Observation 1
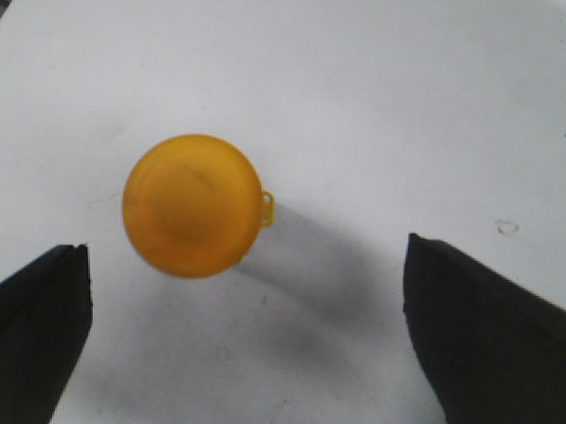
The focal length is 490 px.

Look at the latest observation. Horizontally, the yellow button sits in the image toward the left.
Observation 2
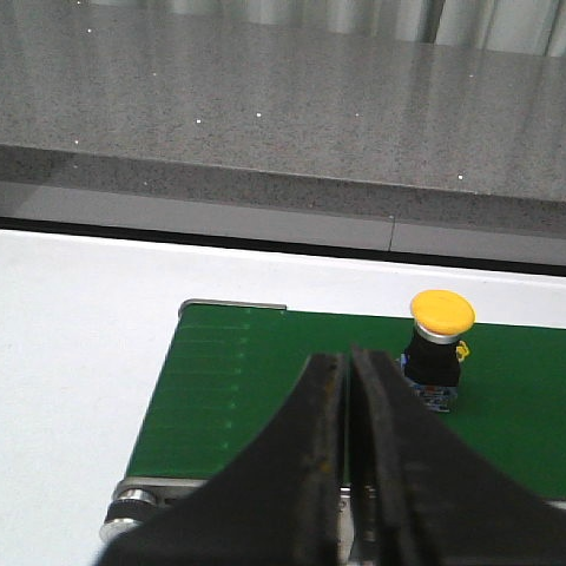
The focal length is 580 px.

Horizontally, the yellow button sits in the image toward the right.
